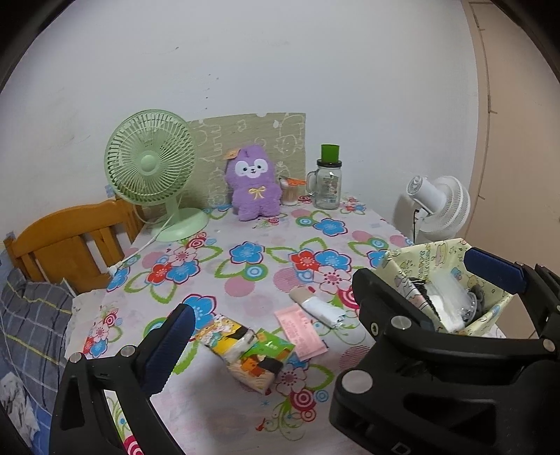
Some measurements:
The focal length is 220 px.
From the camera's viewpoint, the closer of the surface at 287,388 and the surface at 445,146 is the surface at 287,388.
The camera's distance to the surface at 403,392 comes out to 36 millimetres.
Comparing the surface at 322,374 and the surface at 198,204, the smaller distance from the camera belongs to the surface at 322,374.
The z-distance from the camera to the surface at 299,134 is 618 millimetres.
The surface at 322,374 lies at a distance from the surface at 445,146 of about 1115 millimetres.
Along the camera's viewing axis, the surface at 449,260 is 299 millimetres out.
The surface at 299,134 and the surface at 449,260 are 550 millimetres apart.
